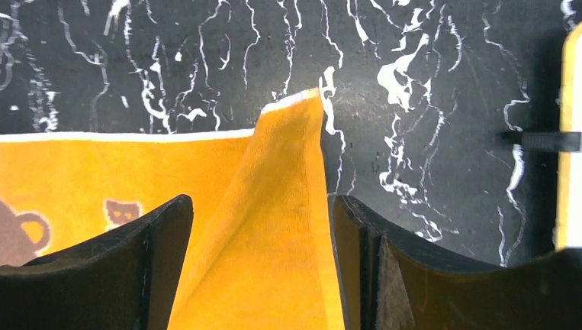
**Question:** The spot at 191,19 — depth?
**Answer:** About 26.0 cm from the camera.

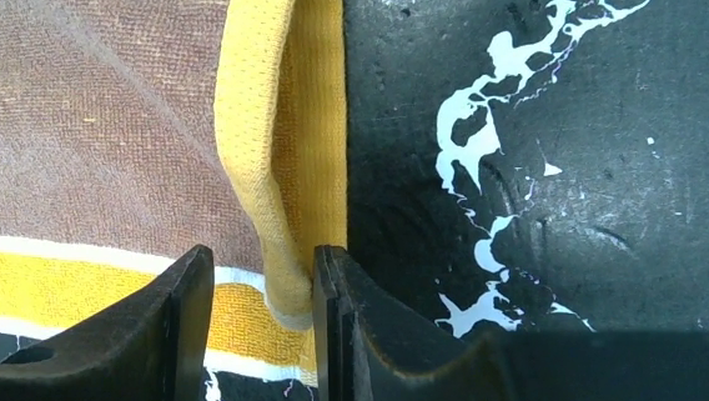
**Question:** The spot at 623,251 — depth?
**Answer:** About 14.5 cm from the camera.

